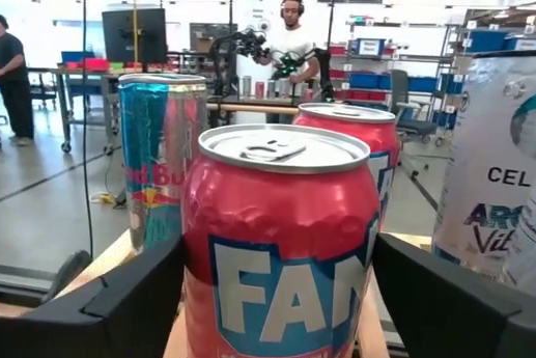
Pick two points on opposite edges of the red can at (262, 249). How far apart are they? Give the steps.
Actual size ≈ 5.1 cm
Endpoints: (188, 249), (371, 249)
Size in pixels = 371 - 188 = 183 px
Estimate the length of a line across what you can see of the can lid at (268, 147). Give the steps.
Actual size ≈ 4.7 cm
Endpoints: (199, 143), (369, 154)
Size in pixels = sqrt((369 - 199)^2 + (154 - 143)^2) = 170 px
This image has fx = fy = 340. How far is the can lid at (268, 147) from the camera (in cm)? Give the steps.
Distance = focal length * actual size / size in pixels = 340 * 4.7 / 170 = 9.4 cm
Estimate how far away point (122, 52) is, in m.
2.877
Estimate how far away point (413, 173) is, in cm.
379.8
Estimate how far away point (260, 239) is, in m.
0.081
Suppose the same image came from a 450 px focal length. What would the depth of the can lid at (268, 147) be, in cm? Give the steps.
Distance = focal length * actual size / size in pixels = 450 * 4.7 / 170 = 12.4 cm
